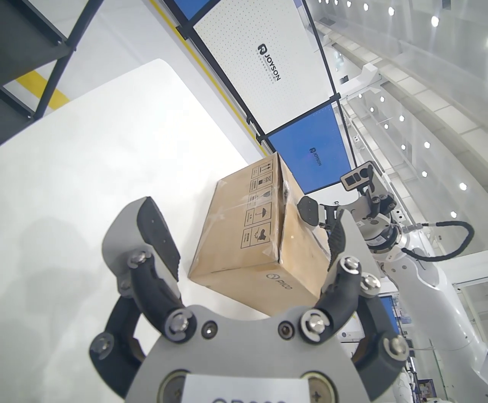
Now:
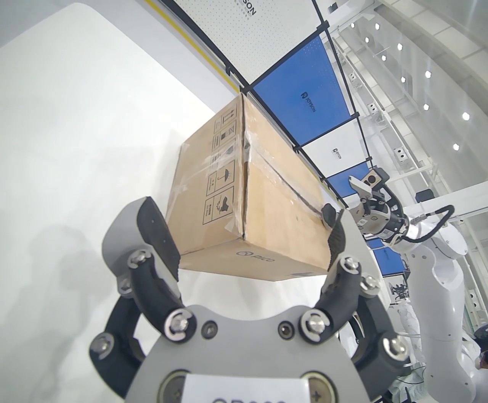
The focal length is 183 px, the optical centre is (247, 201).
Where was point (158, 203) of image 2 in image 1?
[196, 226]
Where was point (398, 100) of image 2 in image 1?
[397, 165]
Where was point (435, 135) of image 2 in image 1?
[433, 201]
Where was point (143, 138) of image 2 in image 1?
[192, 172]
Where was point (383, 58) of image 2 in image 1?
[386, 126]
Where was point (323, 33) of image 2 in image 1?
[334, 101]
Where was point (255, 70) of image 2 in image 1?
[272, 123]
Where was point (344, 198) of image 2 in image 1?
hidden
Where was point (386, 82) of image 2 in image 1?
[387, 147]
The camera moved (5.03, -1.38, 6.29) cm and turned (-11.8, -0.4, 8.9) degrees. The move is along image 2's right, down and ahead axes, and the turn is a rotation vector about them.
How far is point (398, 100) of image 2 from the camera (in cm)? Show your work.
In image 1: (397, 165)
Lens distortion: too large to triangulate
Depth ≈ 465.2 cm
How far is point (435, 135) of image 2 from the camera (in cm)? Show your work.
In image 1: (433, 201)
Lens distortion: too large to triangulate
Depth ≈ 438.6 cm
